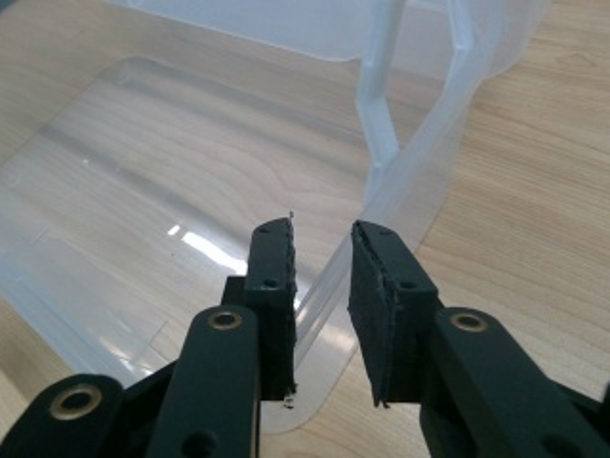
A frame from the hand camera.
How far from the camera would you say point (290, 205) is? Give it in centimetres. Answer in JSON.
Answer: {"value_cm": 24.7}
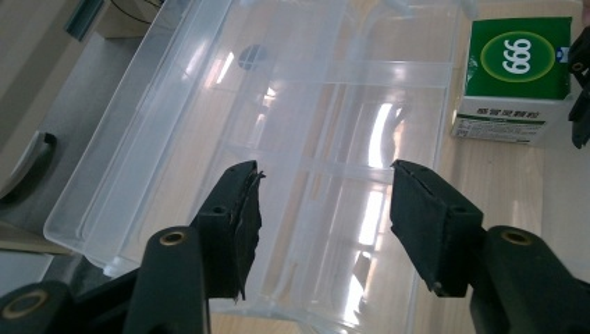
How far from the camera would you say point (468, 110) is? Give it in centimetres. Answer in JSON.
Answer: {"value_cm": 28.4}
